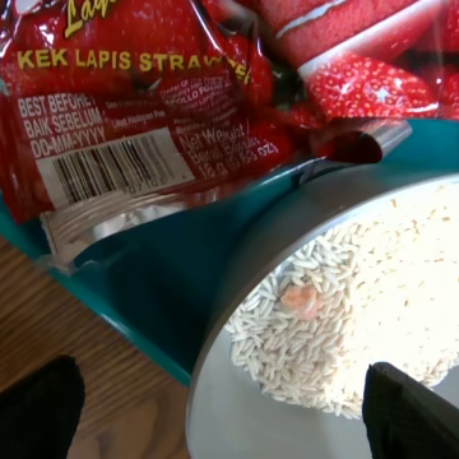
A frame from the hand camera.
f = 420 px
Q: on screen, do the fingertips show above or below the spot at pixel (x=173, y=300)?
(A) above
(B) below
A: (B)
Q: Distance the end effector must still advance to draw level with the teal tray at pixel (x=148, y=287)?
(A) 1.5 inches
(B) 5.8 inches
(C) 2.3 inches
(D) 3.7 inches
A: (A)
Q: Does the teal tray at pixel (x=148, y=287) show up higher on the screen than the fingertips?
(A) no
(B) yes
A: (B)
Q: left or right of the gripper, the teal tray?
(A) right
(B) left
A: (B)
